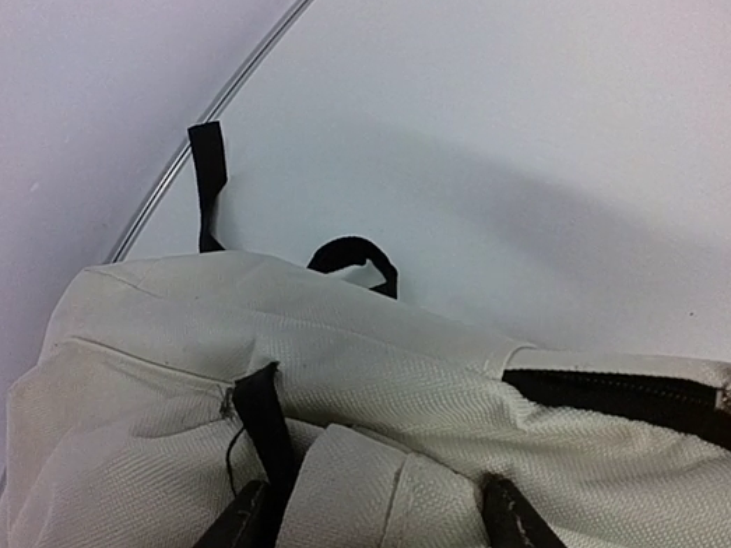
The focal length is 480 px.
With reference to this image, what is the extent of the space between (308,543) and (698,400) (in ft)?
0.284

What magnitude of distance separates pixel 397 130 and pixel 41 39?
0.950ft

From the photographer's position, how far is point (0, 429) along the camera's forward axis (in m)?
0.372

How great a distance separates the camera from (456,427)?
100 millimetres

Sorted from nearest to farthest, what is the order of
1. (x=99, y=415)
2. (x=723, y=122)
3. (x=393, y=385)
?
(x=393, y=385) → (x=99, y=415) → (x=723, y=122)

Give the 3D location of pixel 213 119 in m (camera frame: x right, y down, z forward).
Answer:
(-0.143, -0.143, 0.414)

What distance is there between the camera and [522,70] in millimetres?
294

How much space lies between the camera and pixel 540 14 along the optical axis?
0.306 metres

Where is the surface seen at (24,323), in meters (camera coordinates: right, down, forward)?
(-0.319, 0.049, 0.365)

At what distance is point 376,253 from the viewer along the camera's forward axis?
28.3cm

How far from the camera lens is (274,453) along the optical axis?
108 mm

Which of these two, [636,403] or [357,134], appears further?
[357,134]

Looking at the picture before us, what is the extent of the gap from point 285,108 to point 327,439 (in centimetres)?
31.7

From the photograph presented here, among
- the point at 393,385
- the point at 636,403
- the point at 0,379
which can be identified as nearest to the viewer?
the point at 636,403

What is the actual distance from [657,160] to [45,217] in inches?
18.27

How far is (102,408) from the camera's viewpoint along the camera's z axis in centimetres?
13.3

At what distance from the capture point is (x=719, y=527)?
0.073 meters

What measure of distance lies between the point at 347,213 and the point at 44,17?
28.7 cm

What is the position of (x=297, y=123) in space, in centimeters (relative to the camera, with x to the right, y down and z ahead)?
(-5.4, -11.6, 35.5)

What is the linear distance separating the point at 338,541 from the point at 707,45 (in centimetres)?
36.0

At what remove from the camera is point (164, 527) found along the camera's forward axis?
0.096 meters

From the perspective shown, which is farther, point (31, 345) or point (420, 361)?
point (31, 345)

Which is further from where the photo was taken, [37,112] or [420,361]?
[37,112]
